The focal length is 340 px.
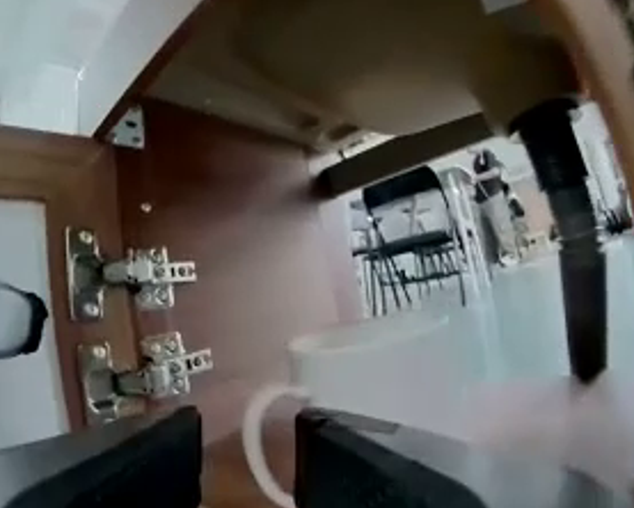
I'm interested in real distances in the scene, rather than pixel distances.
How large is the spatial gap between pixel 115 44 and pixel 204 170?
0.146 m

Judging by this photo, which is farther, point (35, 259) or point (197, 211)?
point (197, 211)

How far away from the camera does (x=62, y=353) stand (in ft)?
0.566

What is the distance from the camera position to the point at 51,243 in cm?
17.9

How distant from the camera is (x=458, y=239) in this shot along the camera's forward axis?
1.848m

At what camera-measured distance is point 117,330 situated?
205 mm

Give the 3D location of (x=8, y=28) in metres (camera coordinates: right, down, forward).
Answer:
(-2.210, -1.698, 1.628)

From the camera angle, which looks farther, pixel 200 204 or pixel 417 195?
pixel 417 195

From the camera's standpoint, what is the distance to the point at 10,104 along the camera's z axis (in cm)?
219.2

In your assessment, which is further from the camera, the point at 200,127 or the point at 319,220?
the point at 319,220

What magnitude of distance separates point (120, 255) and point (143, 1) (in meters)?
0.171

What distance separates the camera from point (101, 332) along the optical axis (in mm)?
196

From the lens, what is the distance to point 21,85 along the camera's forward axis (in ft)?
6.735

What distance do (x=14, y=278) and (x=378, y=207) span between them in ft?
6.115

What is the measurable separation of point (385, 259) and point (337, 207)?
1.622m

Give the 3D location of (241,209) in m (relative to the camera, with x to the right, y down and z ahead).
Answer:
(-0.076, -0.045, 0.343)

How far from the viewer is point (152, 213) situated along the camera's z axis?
0.826ft

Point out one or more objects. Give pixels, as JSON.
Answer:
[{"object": "white mug", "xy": [397, 369]}, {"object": "dark drain pipe", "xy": [571, 248]}]
